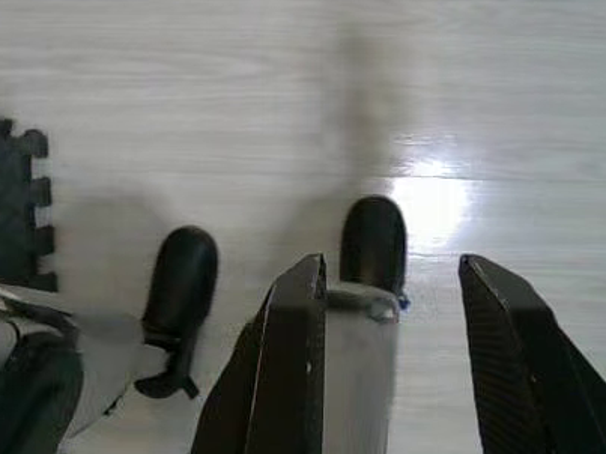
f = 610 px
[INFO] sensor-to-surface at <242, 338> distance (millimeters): 86
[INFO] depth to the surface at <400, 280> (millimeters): 629
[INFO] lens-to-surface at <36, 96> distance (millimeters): 692
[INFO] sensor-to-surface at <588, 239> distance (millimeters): 648
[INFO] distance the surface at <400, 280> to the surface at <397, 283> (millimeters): 8
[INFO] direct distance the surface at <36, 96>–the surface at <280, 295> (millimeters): 686
